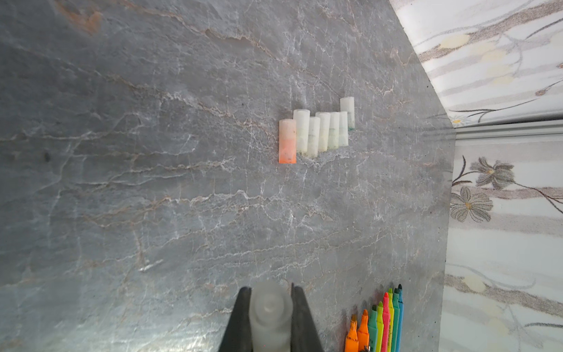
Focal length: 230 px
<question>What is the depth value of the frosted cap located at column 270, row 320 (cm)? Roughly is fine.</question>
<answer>That's 8 centimeters.</answer>
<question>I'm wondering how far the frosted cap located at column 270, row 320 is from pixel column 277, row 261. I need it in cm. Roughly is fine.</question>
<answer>14 centimeters</answer>
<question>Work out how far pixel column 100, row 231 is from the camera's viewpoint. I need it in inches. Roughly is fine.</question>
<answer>5 inches.</answer>
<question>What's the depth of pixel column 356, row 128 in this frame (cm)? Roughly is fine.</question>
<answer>Close to 30 centimeters.</answer>
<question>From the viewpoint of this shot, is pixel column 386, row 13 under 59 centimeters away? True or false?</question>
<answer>True</answer>
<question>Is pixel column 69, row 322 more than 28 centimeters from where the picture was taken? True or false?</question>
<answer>False</answer>
